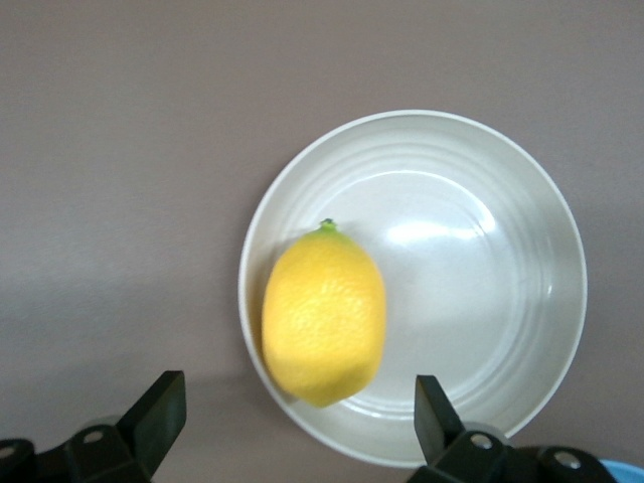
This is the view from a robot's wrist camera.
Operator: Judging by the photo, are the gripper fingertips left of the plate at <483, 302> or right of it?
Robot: left
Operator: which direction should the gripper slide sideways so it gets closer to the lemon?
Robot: right
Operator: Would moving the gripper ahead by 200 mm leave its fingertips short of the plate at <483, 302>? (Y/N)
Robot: N.
